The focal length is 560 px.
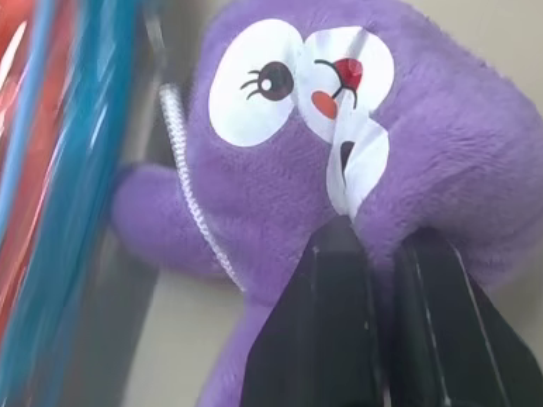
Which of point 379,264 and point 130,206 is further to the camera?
point 130,206

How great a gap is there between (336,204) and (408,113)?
0.069 ft

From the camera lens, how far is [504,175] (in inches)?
3.37

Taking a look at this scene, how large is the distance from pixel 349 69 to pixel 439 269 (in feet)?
0.151

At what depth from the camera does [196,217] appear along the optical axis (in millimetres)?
127

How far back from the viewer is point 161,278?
0.529ft

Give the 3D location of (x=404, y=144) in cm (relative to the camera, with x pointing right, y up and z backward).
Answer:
(2.2, 1.0, -9.0)

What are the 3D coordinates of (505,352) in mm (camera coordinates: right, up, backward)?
(27, -17, -62)

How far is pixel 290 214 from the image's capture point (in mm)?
108

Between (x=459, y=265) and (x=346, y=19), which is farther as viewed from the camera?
(x=346, y=19)

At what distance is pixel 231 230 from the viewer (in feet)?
0.384

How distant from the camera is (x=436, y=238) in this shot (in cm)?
8.0

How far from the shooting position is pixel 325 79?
0.343 ft

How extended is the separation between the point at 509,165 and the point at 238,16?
0.218 ft

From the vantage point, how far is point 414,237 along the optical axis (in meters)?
0.082

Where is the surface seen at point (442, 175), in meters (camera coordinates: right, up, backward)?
(0.027, 0.004, -0.084)

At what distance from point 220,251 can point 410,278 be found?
0.059m

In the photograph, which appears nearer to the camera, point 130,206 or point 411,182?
point 411,182

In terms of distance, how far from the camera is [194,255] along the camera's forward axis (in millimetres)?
134
